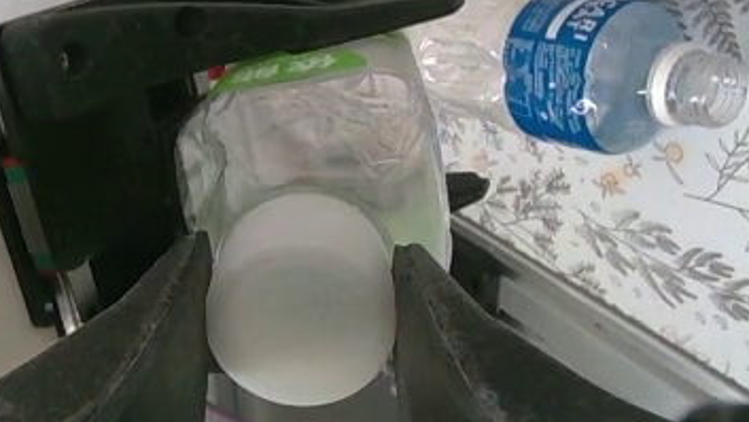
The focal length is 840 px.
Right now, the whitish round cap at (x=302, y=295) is 13 millimeters from the gripper tips.
